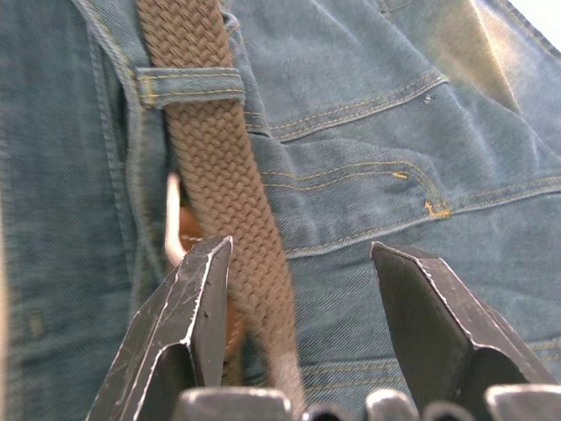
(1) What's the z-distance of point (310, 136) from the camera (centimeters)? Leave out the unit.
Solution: 18.6
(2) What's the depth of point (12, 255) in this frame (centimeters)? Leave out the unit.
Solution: 12.6
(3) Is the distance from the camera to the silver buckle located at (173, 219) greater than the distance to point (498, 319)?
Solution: Yes.
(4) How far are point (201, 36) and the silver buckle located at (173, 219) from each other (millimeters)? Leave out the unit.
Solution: 77
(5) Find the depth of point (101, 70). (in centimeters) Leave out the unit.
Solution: 15.5
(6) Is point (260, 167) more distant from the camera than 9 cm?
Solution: Yes.
